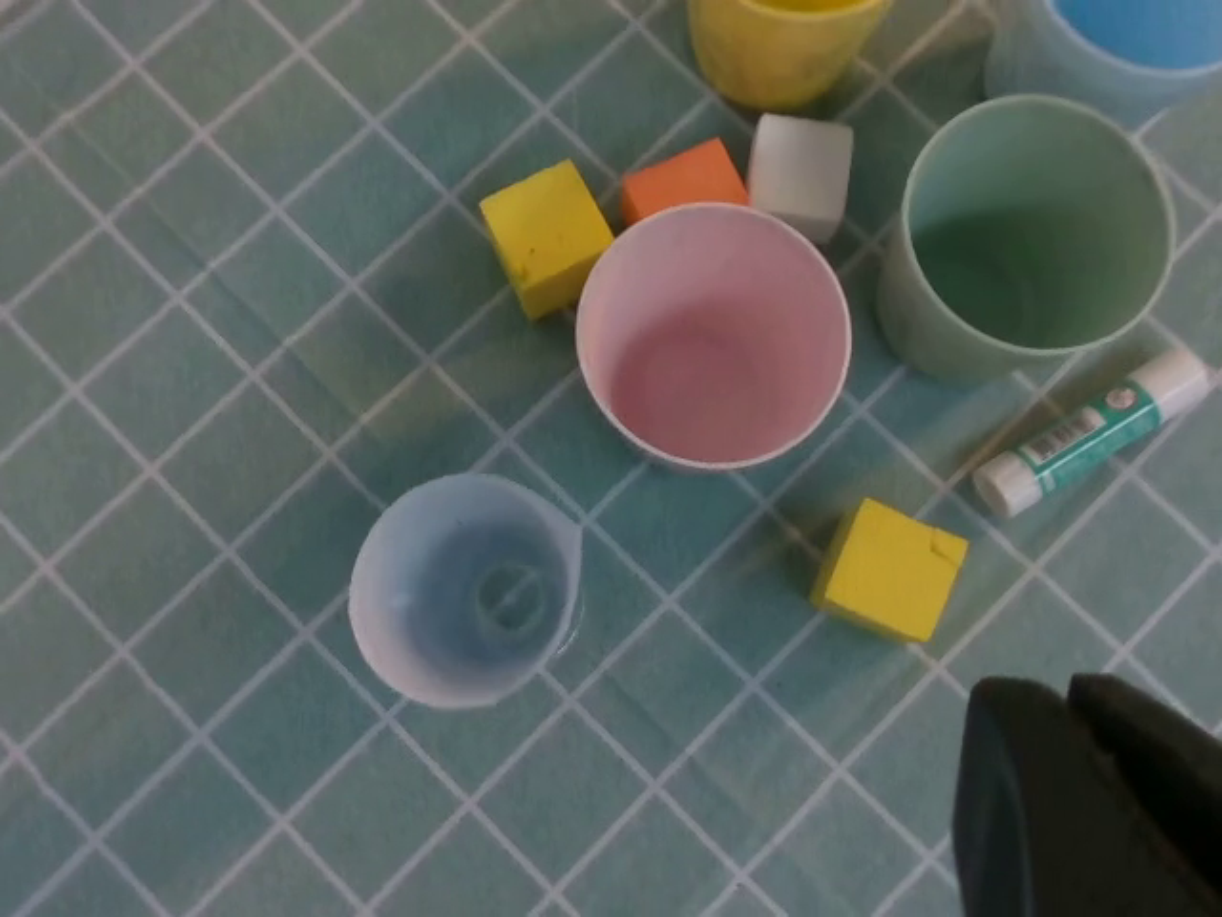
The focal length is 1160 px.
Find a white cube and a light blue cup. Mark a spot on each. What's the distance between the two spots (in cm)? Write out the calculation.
White cube: at (799, 157), depth ≈ 39.3 cm
Light blue cup: at (468, 568), depth ≈ 36.2 cm
Difference in the image plane ≈ 17.3 cm
Depth difference = 39.3 - 36.2 = 3.1 cm
Distance = sqrt(difference in the image plane^2 + depth difference^2) = sqrt(17.3^2 + 3.1^2) = 17.6 cm
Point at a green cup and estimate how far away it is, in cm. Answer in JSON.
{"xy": [1033, 243], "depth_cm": 38.5}
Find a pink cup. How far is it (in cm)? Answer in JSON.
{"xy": [715, 339], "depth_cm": 39.6}
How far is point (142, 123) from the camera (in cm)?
42.9
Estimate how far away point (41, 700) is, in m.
0.39
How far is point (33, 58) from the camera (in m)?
0.43
